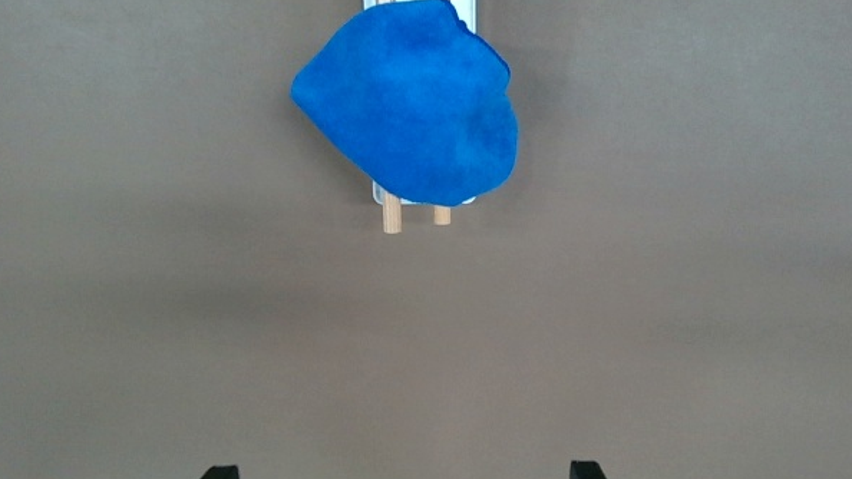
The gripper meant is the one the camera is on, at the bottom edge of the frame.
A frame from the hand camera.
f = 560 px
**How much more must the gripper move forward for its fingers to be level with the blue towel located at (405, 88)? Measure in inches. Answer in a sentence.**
The fingertips would draw level with the blue towel after a forward move of 10.2in.

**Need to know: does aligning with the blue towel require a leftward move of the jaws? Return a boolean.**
True

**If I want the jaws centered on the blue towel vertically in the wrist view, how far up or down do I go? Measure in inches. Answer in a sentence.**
In the tool frame, the up-or-down offset from the tool line to the blue towel is 6.6in up.

